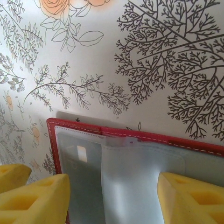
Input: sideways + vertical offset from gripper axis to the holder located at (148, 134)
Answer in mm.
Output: 18 mm right, then 20 mm up.
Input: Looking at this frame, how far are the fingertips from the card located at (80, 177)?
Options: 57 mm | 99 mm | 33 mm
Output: 57 mm
